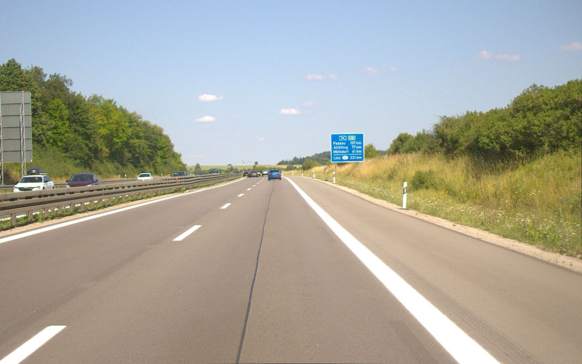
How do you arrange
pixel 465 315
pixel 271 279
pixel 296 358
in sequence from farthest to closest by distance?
pixel 271 279, pixel 465 315, pixel 296 358

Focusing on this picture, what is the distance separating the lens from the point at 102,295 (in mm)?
12251

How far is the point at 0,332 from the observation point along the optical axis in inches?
377

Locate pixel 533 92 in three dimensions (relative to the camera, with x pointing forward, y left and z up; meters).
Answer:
(47.84, -11.24, 3.90)

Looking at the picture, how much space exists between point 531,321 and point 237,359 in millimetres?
3583

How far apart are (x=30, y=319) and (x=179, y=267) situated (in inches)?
223

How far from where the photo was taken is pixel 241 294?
12393mm

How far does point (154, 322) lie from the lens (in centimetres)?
1019

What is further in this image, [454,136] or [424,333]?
[454,136]

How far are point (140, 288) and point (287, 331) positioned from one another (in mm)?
3682

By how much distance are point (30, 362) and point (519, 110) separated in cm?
4102

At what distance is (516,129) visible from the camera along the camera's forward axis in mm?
41589

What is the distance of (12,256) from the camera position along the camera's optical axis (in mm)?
17703

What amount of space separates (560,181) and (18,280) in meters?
21.6

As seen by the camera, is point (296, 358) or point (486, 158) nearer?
point (296, 358)

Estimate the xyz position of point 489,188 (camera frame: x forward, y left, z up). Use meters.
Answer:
(39.62, -7.63, -0.39)

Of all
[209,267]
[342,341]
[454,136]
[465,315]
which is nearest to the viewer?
[342,341]

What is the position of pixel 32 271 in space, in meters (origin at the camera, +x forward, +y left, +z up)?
(15.02, 3.71, -1.34)

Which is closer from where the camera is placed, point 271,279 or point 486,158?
point 271,279

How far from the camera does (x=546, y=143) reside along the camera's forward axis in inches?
1540

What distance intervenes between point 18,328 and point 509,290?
6.22 m

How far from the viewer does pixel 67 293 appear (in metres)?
12.4

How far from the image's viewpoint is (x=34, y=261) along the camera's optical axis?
16.6 metres
